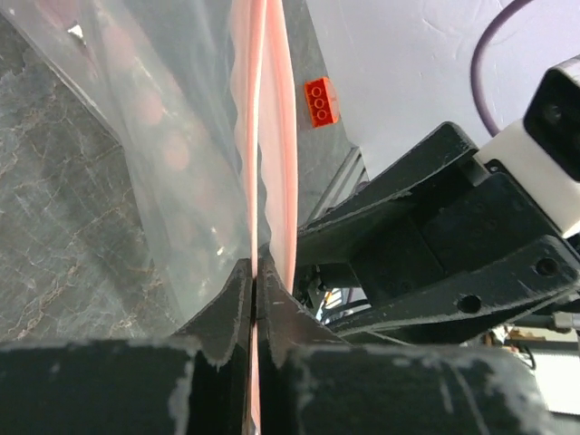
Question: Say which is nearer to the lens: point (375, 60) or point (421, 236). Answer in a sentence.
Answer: Of point (375, 60) and point (421, 236), the camera is closer to point (421, 236).

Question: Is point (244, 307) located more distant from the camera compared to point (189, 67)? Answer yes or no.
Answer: no

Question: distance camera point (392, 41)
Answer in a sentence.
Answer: The distance between the lens and point (392, 41) is 62.3 cm.

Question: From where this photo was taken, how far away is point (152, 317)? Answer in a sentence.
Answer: The estimated depth of point (152, 317) from the camera is 27.1 cm.

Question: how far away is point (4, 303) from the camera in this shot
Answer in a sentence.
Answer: In camera coordinates, point (4, 303) has a depth of 18.7 cm.

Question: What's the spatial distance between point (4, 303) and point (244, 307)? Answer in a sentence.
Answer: In the real scene, point (4, 303) and point (244, 307) are separated by 16.3 cm, point to point.

